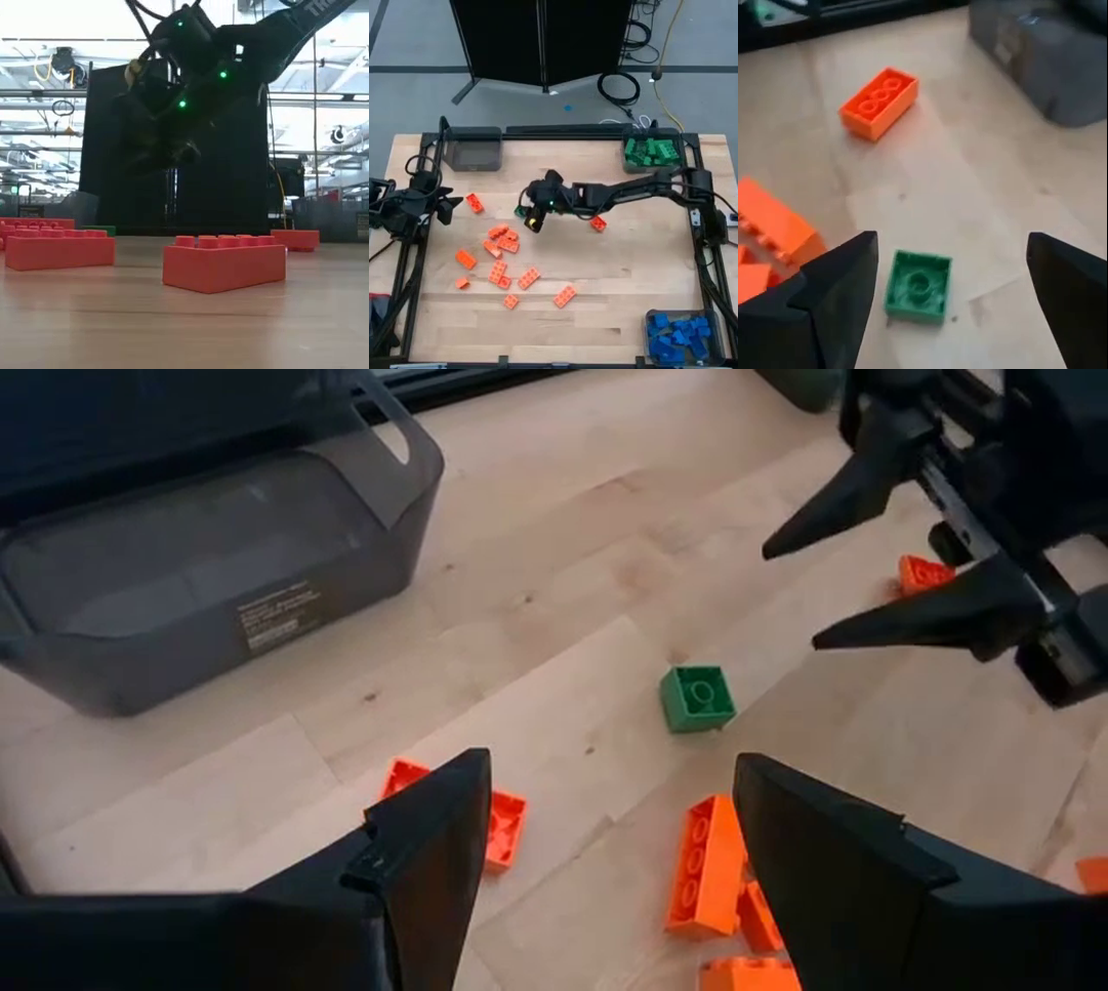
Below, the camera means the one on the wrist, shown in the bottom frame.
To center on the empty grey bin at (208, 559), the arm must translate left.
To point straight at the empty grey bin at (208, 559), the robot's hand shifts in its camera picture up.
